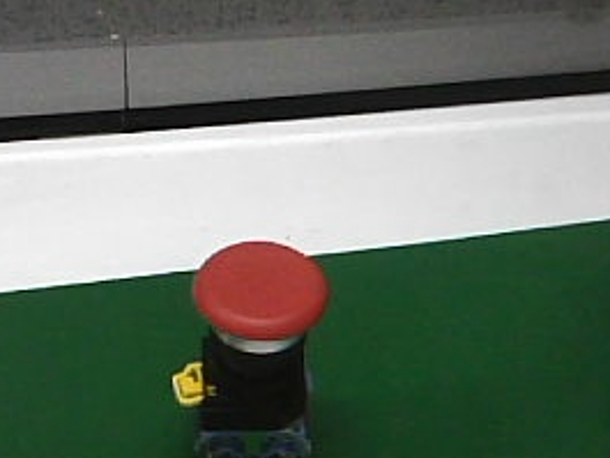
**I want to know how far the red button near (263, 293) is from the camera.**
~31.0 centimeters

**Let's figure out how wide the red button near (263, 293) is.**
~3.7 centimeters

